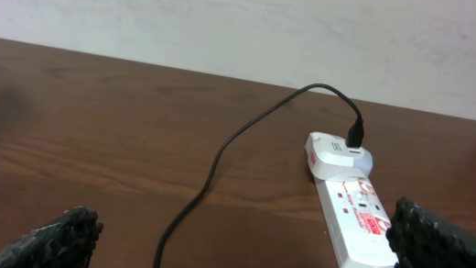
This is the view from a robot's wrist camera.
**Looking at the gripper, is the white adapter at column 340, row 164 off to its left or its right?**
right

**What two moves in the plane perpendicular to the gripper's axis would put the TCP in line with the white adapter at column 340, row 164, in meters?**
right by 0.118, down by 0.110

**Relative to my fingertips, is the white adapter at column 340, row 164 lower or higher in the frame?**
higher

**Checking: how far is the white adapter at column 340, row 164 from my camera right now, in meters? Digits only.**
0.336

